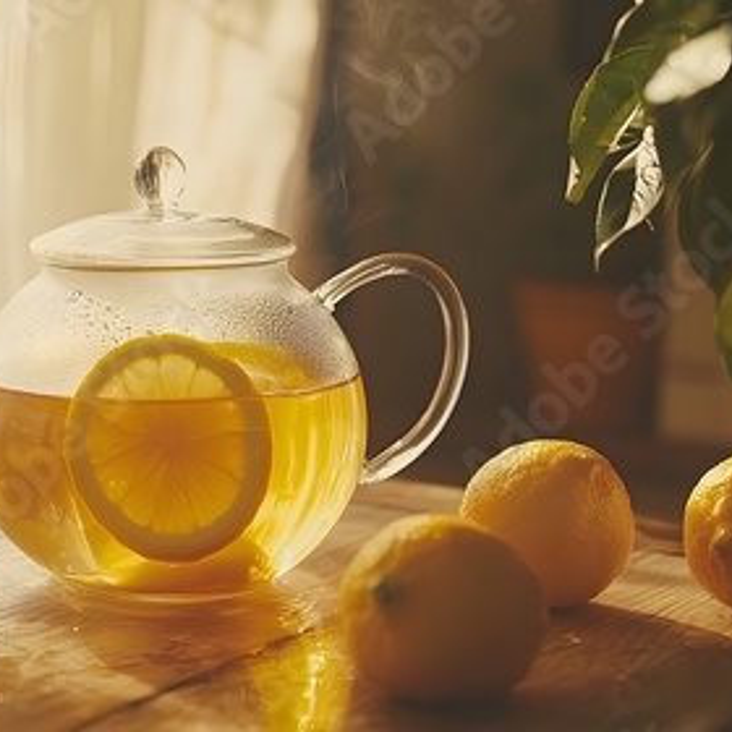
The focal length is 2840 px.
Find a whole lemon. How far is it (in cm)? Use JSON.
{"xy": [440, 610], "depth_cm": 80.5}
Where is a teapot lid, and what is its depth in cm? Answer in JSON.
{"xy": [160, 231], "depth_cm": 90.9}
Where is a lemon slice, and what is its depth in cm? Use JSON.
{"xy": [168, 448], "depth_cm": 87.1}
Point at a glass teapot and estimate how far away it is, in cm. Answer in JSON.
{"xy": [163, 401], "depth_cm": 86.9}
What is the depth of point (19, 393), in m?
0.893
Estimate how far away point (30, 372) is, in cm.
90.2
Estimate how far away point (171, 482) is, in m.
0.873
